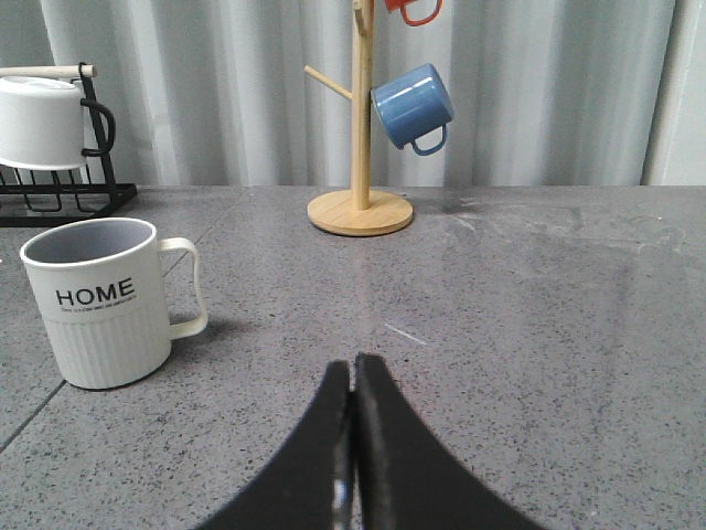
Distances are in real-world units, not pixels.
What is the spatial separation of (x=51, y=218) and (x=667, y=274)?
0.663m

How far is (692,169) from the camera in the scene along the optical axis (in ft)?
2.372

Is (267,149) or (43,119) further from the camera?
(267,149)

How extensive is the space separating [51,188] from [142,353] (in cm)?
48.2

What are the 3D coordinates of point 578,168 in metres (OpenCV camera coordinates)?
(0.326, -0.119, 0.777)

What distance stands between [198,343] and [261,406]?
0.095 metres

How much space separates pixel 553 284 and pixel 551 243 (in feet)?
0.316

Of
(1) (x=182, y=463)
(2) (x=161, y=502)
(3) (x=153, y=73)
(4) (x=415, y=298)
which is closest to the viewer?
(2) (x=161, y=502)

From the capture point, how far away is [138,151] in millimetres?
811

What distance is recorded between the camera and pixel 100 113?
0.614 m

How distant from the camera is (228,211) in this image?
0.687m

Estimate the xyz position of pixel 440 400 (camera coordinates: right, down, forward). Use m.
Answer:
(0.059, 0.095, 0.351)

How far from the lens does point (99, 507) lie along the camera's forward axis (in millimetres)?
282

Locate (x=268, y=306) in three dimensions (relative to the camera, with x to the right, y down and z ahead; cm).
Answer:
(-7.0, 4.6, 46.7)

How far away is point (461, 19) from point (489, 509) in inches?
28.72

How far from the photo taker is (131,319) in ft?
1.166

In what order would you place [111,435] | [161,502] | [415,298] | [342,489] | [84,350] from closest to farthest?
[342,489] → [161,502] → [111,435] → [84,350] → [415,298]

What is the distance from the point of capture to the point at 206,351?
40.6 centimetres

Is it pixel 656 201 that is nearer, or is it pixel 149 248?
pixel 149 248

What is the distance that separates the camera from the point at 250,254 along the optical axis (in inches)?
22.28

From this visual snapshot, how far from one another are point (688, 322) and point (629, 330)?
5.1cm

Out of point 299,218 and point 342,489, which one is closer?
point 342,489

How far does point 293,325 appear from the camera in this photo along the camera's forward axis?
0.438m
